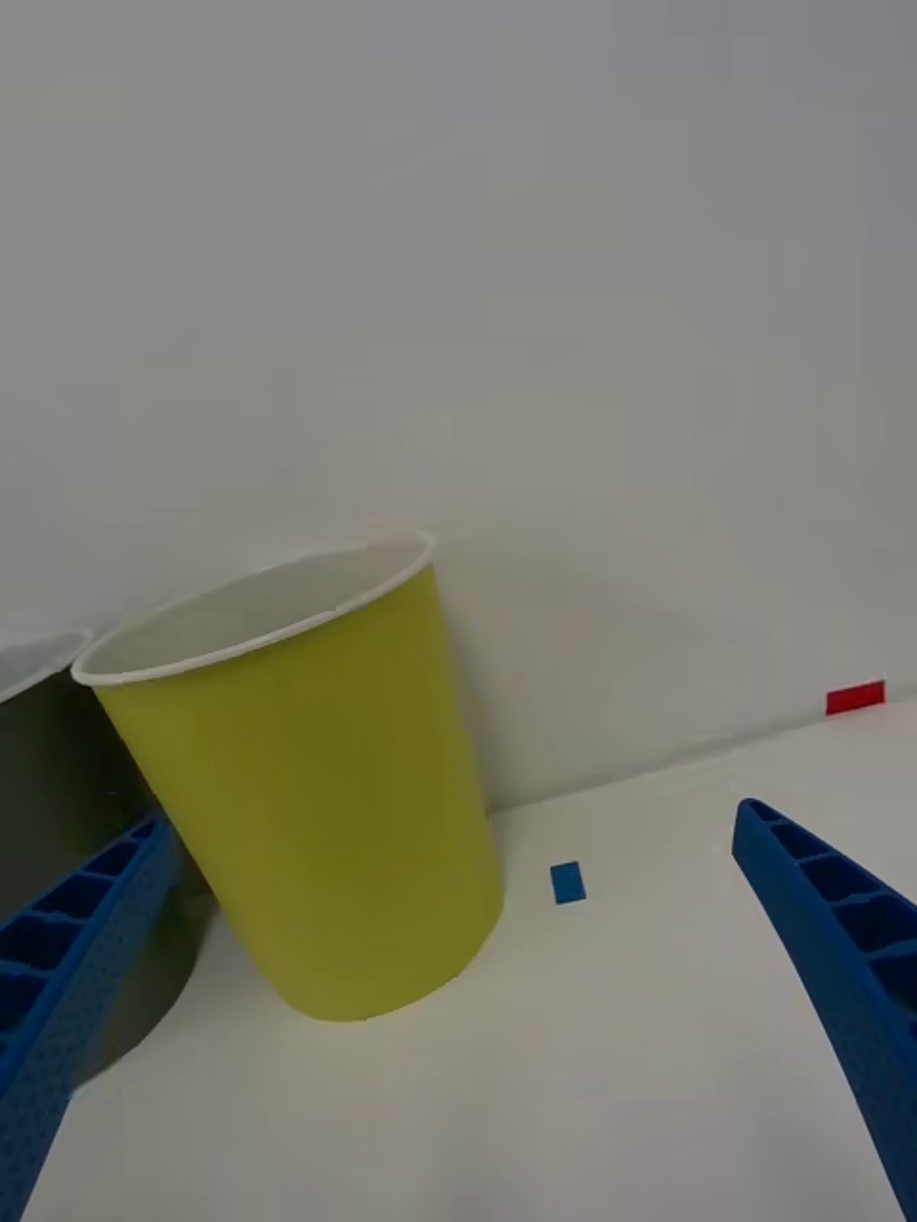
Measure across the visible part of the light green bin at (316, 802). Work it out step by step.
Real size ≈ 28.4 cm
Edges: (241, 581), (400, 1006)
Apparent size = sqrt((400 - 241)^2 + (1006 - 581)^2) = 454 px
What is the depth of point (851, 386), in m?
0.498
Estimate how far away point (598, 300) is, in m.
0.473
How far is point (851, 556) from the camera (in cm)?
53.2
